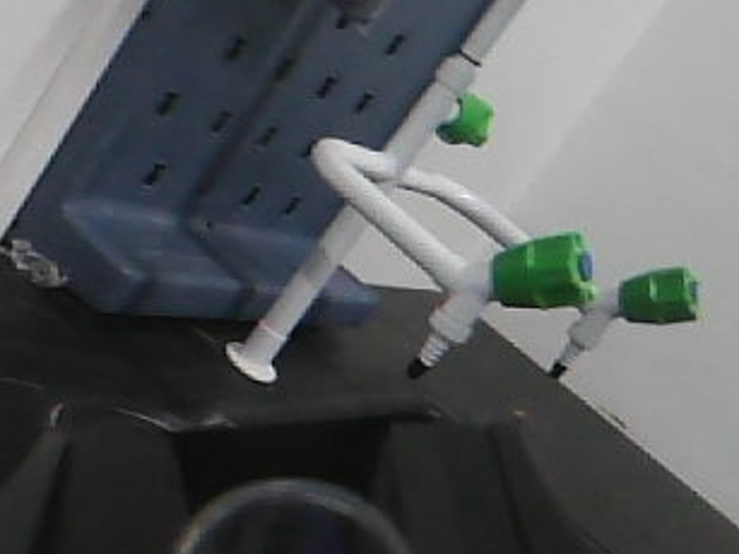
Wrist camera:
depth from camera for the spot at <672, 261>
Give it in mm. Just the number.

1389

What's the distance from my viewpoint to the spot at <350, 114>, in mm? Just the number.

997

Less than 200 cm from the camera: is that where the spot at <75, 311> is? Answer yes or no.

Yes.

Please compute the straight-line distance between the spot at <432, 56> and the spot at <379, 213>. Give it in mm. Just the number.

347

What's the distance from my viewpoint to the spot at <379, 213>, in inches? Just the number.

28.8

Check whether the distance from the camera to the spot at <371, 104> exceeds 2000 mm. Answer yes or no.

No.

